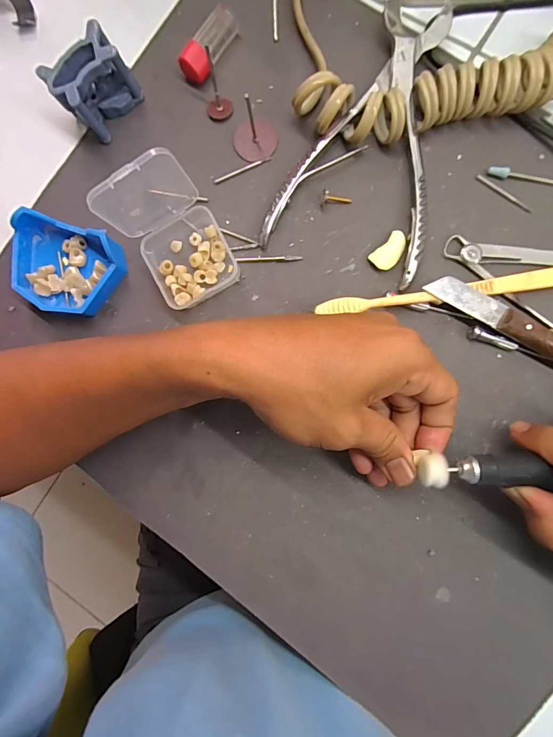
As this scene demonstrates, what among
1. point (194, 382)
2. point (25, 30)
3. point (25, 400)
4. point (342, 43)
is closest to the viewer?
point (194, 382)

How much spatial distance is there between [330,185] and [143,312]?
162mm

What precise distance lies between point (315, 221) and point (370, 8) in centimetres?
16.0

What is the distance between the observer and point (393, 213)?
26.1 centimetres

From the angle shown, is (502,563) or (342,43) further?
(342,43)

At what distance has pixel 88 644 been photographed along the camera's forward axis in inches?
24.90

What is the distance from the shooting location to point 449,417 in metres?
0.227

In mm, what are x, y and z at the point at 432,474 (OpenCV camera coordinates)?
(87, 59, 213)

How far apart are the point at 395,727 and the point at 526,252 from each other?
0.324 meters

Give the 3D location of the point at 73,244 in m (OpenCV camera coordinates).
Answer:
(-0.148, -0.090, 0.280)

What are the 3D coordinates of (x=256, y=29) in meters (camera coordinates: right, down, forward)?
(-0.015, -0.249, 0.281)

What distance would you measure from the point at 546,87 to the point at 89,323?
340mm

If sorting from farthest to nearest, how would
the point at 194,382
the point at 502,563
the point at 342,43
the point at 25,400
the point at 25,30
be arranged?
the point at 25,30, the point at 342,43, the point at 502,563, the point at 25,400, the point at 194,382

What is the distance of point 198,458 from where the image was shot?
0.892ft

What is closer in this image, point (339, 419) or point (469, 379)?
point (339, 419)

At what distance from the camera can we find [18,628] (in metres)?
0.200

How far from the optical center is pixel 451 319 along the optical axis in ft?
0.848

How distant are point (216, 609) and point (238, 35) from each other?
472mm

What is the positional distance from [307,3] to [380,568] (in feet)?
1.322

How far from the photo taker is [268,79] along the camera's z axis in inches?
11.01

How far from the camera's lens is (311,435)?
19.9cm

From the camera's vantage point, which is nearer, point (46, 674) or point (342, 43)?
point (46, 674)

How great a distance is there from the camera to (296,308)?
26.5 centimetres
